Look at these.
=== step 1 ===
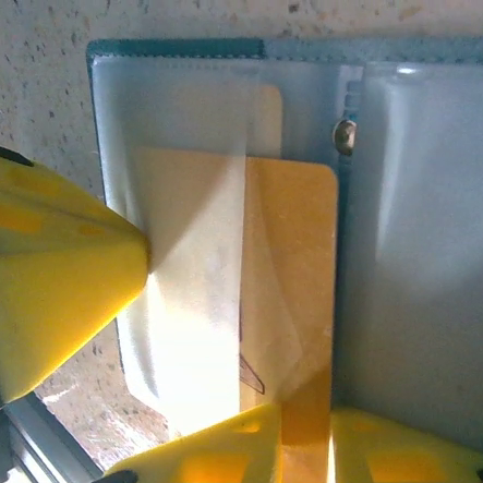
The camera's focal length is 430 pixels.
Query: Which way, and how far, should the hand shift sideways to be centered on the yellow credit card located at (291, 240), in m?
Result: left 0.003 m
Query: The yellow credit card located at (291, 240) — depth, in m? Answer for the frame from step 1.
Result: 0.080 m
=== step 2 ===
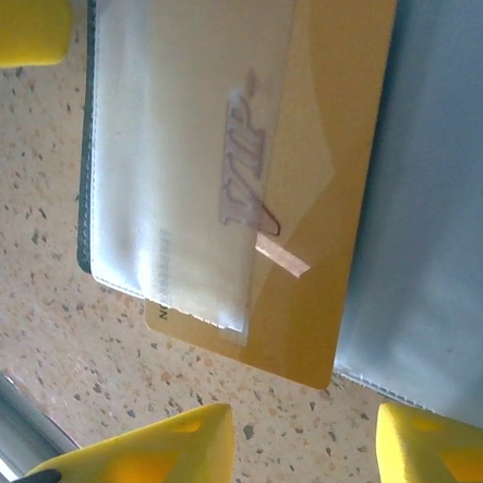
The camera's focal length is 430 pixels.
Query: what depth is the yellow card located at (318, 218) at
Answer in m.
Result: 0.090 m
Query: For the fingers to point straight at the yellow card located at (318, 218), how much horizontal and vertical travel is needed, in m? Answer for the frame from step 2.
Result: right 0.003 m, up 0.041 m
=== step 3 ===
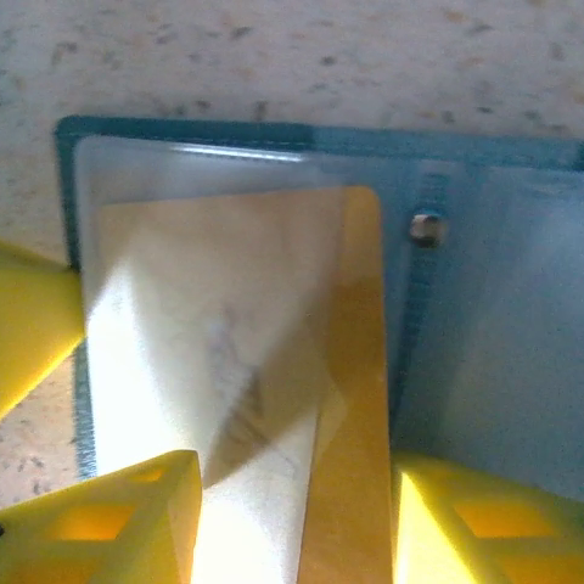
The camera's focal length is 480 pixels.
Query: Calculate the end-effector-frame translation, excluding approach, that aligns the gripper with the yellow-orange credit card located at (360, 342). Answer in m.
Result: right 0.013 m, up 0.026 m
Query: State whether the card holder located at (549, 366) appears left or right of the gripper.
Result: right
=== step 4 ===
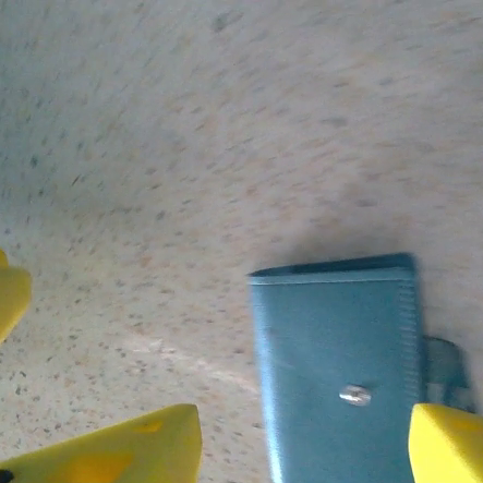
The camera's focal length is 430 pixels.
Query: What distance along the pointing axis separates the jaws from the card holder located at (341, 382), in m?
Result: 0.072 m
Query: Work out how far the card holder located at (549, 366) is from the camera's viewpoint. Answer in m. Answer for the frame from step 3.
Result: 0.084 m
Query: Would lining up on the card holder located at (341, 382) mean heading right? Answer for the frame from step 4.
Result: yes
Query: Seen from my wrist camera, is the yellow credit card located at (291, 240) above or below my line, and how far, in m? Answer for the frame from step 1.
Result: up 0.041 m
